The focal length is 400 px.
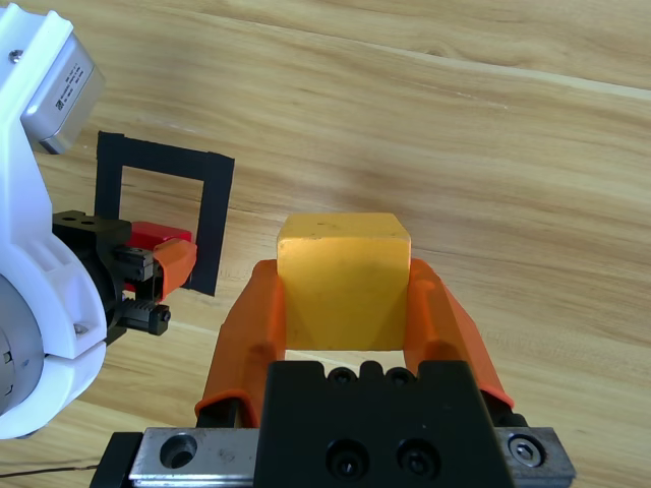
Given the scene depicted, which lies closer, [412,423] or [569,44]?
[412,423]

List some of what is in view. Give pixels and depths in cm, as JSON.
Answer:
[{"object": "yellow cube", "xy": [345, 276], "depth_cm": 12.7}, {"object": "tape square", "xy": [215, 218], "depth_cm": 28.4}]

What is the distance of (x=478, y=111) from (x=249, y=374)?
0.23 m

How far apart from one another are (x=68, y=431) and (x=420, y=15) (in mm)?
420

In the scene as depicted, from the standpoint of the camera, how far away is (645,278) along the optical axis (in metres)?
0.26

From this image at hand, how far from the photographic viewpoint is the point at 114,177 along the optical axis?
0.943 feet

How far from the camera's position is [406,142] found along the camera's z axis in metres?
0.26

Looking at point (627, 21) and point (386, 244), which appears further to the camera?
point (627, 21)

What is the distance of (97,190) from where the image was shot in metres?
0.29

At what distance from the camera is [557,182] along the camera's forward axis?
251 mm

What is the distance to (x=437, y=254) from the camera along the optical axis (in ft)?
0.89

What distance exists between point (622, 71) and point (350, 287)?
0.23m

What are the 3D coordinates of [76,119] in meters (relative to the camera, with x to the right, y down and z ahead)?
(-0.093, -0.050, 0.148)

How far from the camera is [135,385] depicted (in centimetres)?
32.1

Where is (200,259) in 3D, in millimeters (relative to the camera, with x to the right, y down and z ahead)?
(-91, 5, 292)

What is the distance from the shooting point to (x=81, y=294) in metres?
0.15

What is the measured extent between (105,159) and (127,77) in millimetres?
59

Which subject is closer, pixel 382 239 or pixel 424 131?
pixel 382 239
